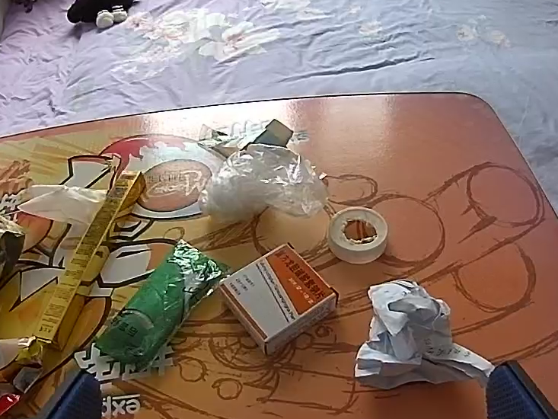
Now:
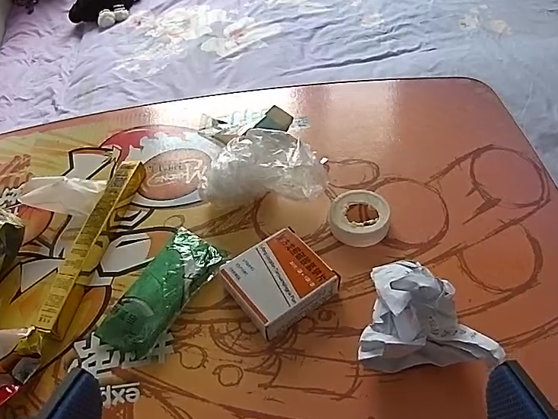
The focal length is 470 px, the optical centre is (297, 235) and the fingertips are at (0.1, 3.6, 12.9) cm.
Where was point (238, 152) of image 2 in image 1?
[239, 167]
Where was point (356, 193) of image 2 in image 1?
[355, 209]
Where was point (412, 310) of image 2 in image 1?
[409, 331]
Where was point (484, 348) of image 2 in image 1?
[477, 368]
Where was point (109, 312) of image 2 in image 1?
[109, 324]
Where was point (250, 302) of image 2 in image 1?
[249, 317]
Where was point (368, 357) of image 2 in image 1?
[365, 375]
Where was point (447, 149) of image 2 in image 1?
[444, 166]
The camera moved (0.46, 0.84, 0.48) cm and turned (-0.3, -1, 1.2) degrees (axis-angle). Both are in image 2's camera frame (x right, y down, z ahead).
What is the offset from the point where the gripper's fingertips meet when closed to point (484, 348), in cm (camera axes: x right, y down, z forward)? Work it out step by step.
Same point in image 1: (477, 368)
Lens distortion: too large to triangulate
Depth ~ 20.5 cm
Right of the camera ~ 8.8 cm
Down from the camera ~ 5.3 cm
Offset = (right, down, depth) - fingertips = (8.8, 5.3, 20.5) - (0.1, 3.6, 12.9) = (8.7, 1.7, 7.6) cm
Between the fingers? no
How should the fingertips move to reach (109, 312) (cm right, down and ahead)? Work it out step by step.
Same point in image 1: (109, 324)
Lens distortion: large, but it has little effect on this depth
With the camera's turn undone = (109, 324) rotated by (0.3, 1, -1.2) degrees = (120, 325)
Shift in y = 325 - 312 = 13 px
Pixels from centre = 325 - 235 = 90 px
Depth = (focal length * move down - pixels from centre * move ahead) / shift = (470 * 0.84 - 90 * 0.48) / 13 = (394.8 - 43.2) / 13 = 351.6 / 13 = 27.0 cm
Right of the camera ~ -11.6 cm
Down from the camera ~ 4.7 cm
Offset = (right, down, depth) - fingertips = (-11.6, 4.7, 27.0) - (0.1, 3.6, 12.9) = (-11.7, 1.1, 14.1) cm
Between the fingers? no
